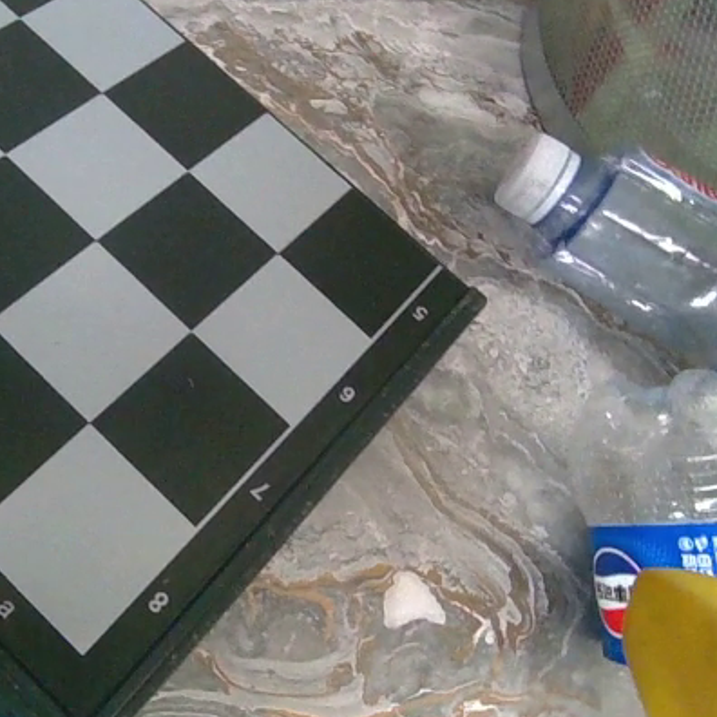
Starting from the middle of the photo, should the arm slide right or left to touch the black-and-white checkered board at <67, 290>? left
Is a small rightward camera yaw a good way to centre the black-and-white checkered board at <67, 290>? no
